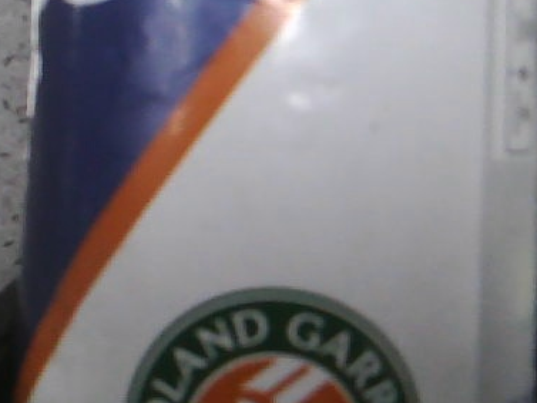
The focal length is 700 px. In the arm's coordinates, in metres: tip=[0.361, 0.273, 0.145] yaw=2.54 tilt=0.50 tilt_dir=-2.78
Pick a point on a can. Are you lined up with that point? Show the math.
Can: pixel (284, 134)
Going straight down, the gripper lands at: (238, 275)
Offset right in the picture ≈ -0.015 m (as if seen from straight overhead; perspective puts the point's pixel right of the landing spot)
Offset up in the picture ≈ 0.026 m
Picture right, in the arm's axes = (cos(yaw), sin(yaw)) = (cos(2.54), sin(2.54)) = (-0.824, 0.566)
Picture up, in the arm's axes = (-sin(yaw), cos(yaw)) = (-0.566, -0.824)
Move = offset right · picture right + offset up · picture up = -0.015 · (-0.824, 0.566) + 0.026 · (-0.566, -0.824) = (-0.002, -0.030) m
Target = tip + move = (0.361, 0.273) + (-0.002, -0.030) = (0.359, 0.243) m
Length of the move = √((-0.002)² + (-0.030)²) = 0.030 m
Lined up (within 0.02 m)? 0.030 ≥ 0.02, so no
